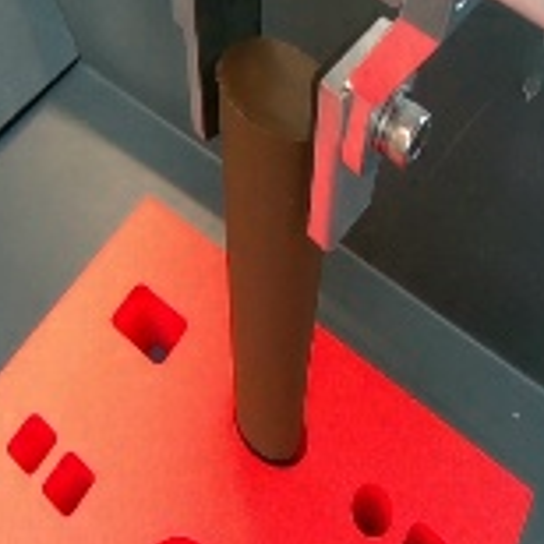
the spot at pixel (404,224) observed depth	0.332 meters
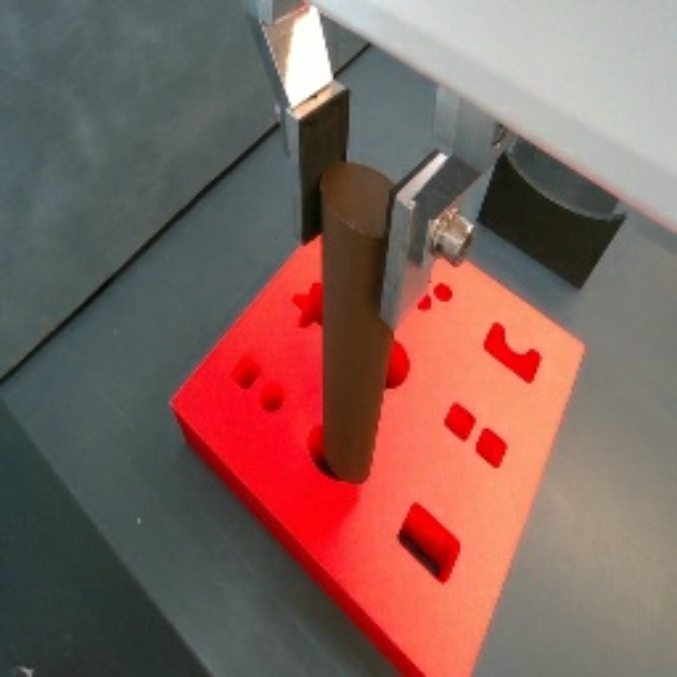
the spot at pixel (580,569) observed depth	0.301 meters
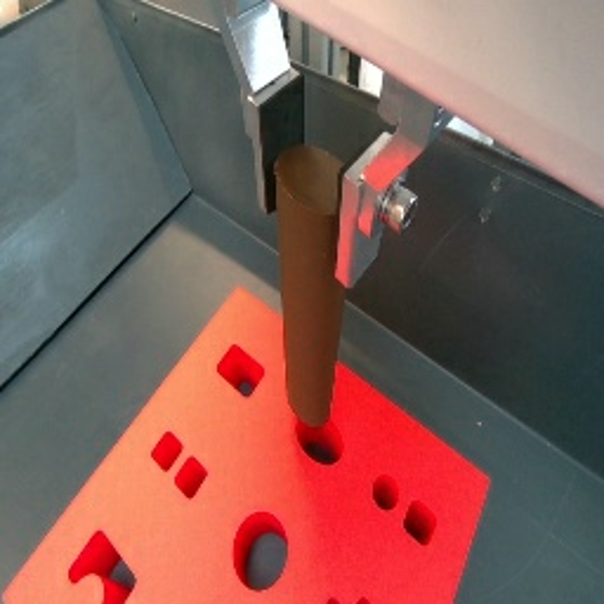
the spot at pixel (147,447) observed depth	0.268 meters
